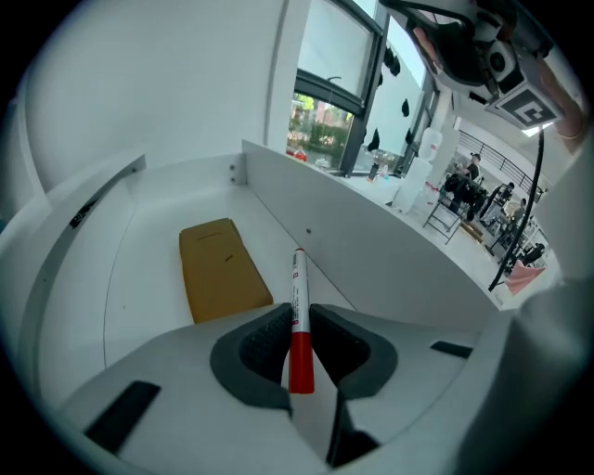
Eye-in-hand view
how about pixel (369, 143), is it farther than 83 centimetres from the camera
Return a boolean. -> True
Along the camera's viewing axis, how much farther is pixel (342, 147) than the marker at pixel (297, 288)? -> About 111.3 centimetres.
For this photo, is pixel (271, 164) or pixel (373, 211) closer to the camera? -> Pixel (373, 211).
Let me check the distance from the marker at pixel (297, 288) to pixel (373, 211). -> About 9.0 centimetres.
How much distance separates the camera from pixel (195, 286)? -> About 10.6 centimetres.
